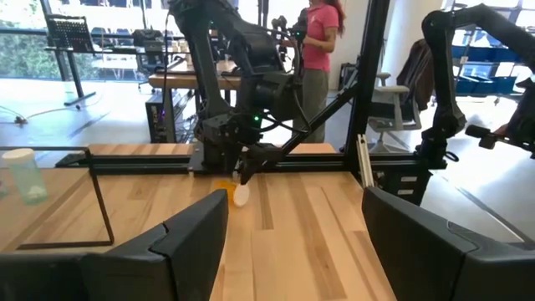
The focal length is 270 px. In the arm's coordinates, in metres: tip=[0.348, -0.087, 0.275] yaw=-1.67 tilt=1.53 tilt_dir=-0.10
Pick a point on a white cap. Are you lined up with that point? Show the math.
White cap: pixel (19, 155)
Where the gripper would land, going straight down: below the picture
Offset right in the picture ~ -0.280 m
Offset up in the picture ~ 0.175 m
Picture right, in the arm's axes = (cos(yaw), sin(yaw)) = (cos(-1.67), sin(-1.67)) = (-0.099, -0.995)
Picture up, in the arm's axes = (-sin(yaw), cos(yaw)) = (0.995, -0.099)
Move = offset right * picture right + offset up * picture up = -0.280 * (-0.099, -0.995) + 0.175 * (0.995, -0.099) = (0.202, 0.261) m
Target = tip + move = (0.348, -0.087) + (0.202, 0.261) = (0.550, 0.174) m
Length of the move = sqrt(0.202**2 + 0.261**2) = 0.330 m
Lined up (within 0.02 m)? 0.330 >= 0.02, so no
